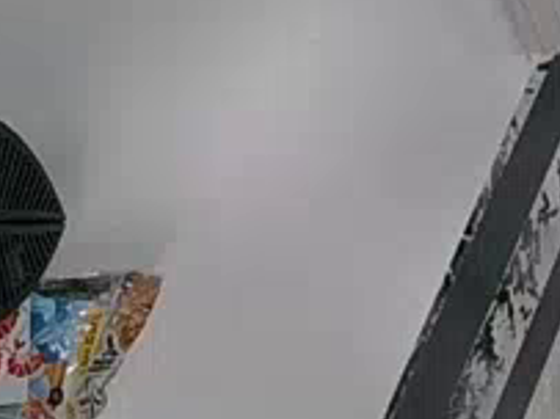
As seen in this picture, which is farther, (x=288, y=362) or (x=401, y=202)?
(x=401, y=202)

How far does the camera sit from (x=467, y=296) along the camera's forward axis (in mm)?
2140

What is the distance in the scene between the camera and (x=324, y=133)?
358 millimetres

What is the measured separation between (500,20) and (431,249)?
18.8cm

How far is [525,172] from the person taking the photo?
7.535ft

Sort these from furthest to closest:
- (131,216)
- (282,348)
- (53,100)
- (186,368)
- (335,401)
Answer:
1. (335,401)
2. (282,348)
3. (186,368)
4. (131,216)
5. (53,100)

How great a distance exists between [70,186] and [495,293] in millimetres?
2248

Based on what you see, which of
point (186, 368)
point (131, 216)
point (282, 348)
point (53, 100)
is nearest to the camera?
point (53, 100)

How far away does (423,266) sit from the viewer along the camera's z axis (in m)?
0.459

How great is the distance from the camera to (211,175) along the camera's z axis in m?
0.303

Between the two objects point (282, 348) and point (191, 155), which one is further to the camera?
point (282, 348)

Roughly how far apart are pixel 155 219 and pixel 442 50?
255mm

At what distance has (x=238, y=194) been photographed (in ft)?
1.045

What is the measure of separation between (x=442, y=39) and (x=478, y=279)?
188.1cm

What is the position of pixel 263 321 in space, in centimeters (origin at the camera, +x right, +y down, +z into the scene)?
(-1.0, 6.5, 34.7)

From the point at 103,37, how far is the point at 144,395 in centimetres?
17.3

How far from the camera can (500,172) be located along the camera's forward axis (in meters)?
2.166

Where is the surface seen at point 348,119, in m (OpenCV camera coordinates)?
(0.041, -0.055, 0.372)

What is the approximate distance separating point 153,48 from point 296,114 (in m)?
0.099

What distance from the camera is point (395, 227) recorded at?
1.396ft

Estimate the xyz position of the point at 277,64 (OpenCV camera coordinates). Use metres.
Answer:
(-0.002, -0.078, 0.324)

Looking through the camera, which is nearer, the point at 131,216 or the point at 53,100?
the point at 53,100

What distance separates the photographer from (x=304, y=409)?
386mm
